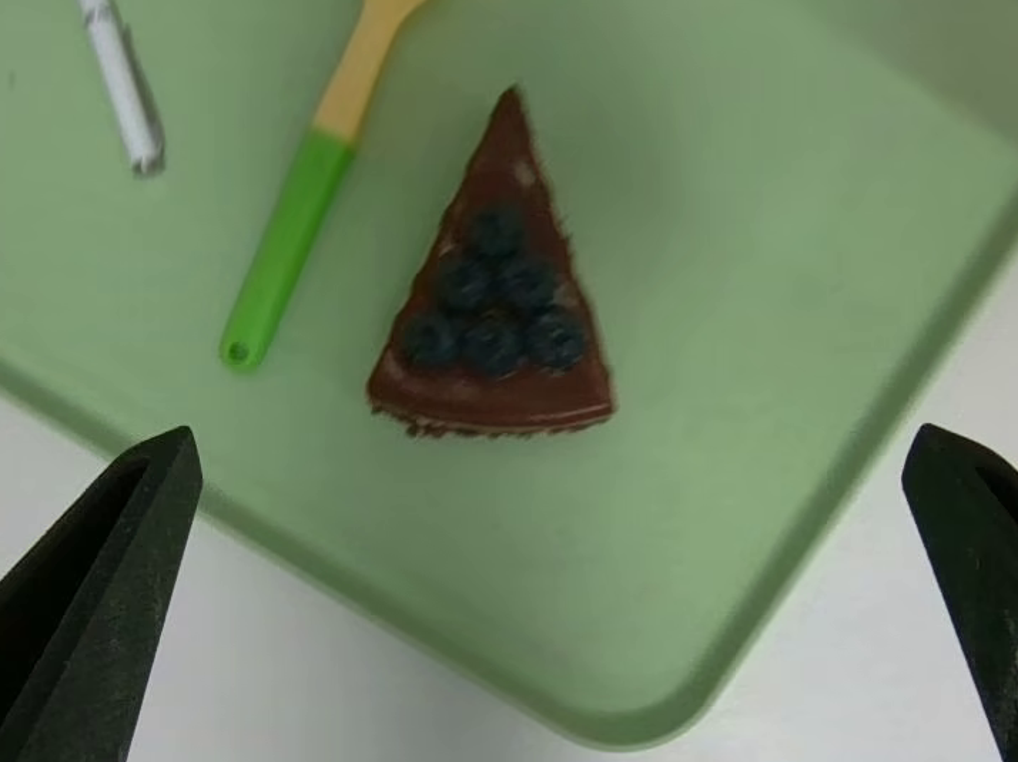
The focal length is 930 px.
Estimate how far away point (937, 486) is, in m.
0.112
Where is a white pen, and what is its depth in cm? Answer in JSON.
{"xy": [141, 136], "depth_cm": 28.2}
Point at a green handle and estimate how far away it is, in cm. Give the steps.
Position in the image: (325, 153)
Edge pixels: (231, 366), (333, 136)
Size in pixels = sqrt((333 - 231)^2 + (366 - 136)^2) = 252 px
Real size: about 7.7 cm
Distance from the camera = focal length * real size / size in pixels = 930 * 7.7 / 252 = 28.4 cm
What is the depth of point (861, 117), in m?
0.278
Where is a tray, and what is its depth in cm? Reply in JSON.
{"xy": [813, 131], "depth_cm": 27.9}
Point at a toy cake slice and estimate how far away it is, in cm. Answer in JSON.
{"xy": [491, 371], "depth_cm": 24.4}
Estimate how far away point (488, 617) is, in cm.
30.4
